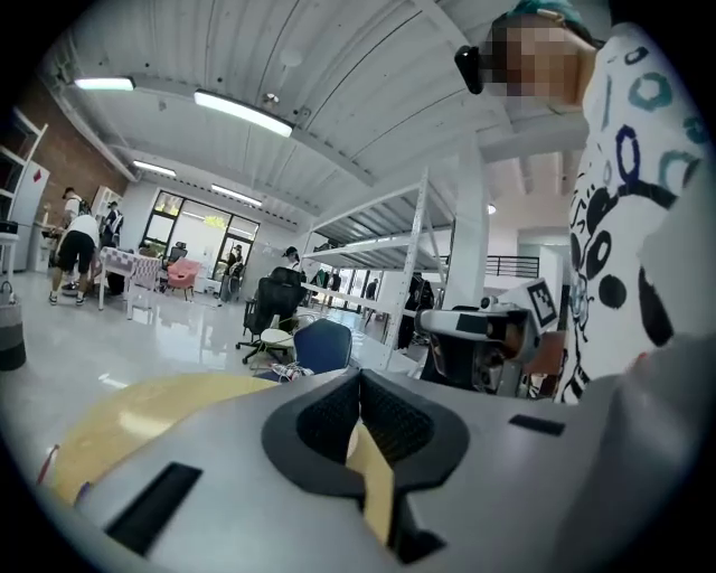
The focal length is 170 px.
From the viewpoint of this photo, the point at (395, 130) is 1.54 m away.
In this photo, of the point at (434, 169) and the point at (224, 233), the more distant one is the point at (224, 233).
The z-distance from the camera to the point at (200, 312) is 2.58 m.
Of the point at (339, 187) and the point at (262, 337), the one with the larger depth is the point at (339, 187).
